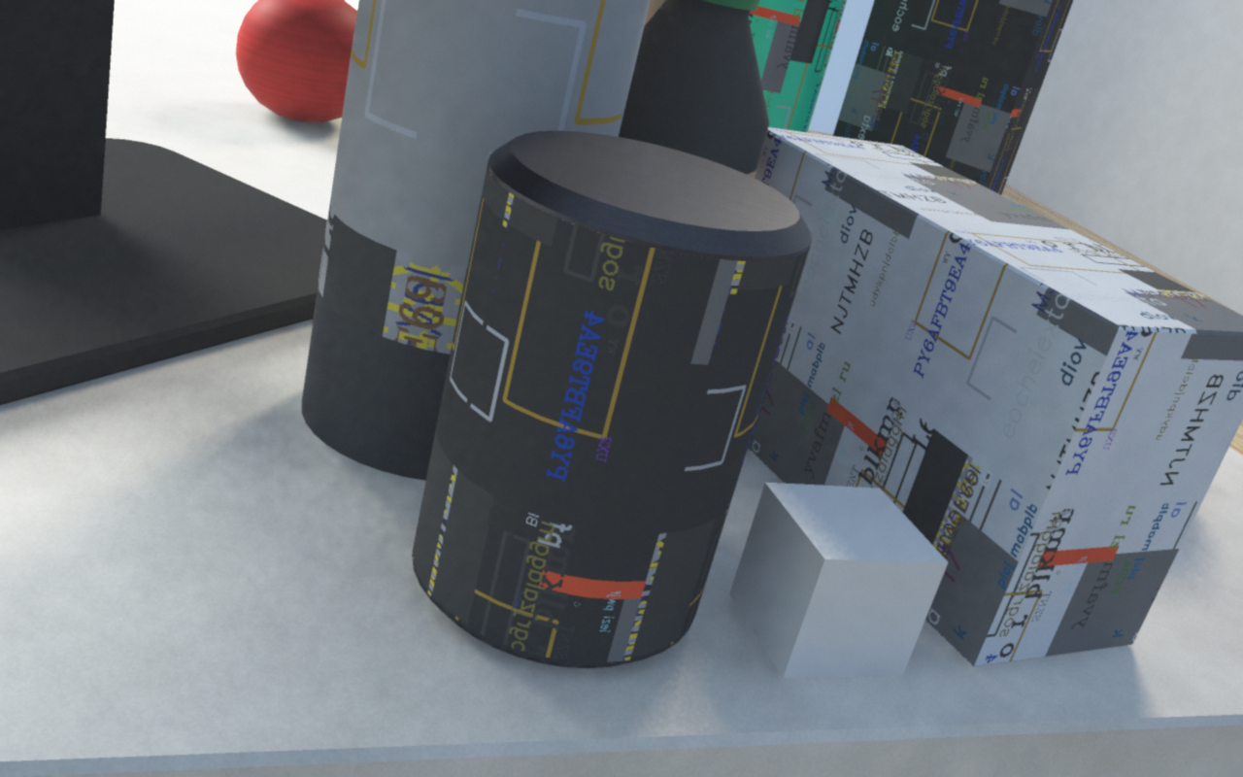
Query: between the can at 601,393 and the box at 996,393 which is further from camera
Result: the box
Query: between the cube at 835,581 and point 831,438 which is further from camera
Result: point 831,438
Query: between point 904,667 and point 966,162 which is further from camera
Result: point 966,162
Query: between point 1196,110 and point 1035,486 which is further from camera
Result: point 1196,110
Query: between point 899,215 and point 550,472 which is further from camera
Result: point 899,215
Query: What is the Euclidean distance between the can at 601,393 and the cube at 835,581?
Result: 8.2 cm
